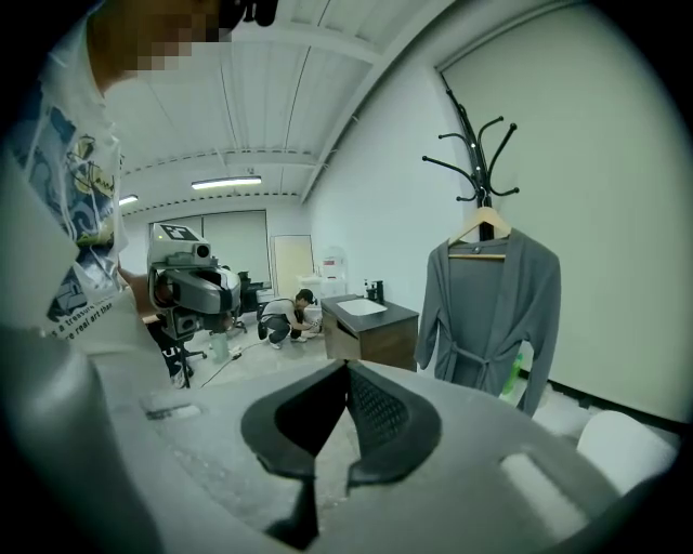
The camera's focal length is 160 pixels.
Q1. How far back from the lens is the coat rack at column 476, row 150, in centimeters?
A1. 40.0 centimeters, roughly.

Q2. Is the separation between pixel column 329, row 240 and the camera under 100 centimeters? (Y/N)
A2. N

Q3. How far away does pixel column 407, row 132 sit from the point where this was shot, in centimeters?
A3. The depth is 90.9 centimeters.

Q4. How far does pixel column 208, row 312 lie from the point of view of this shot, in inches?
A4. 5.1 inches from the camera.

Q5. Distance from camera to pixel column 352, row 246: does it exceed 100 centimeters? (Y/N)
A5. Y

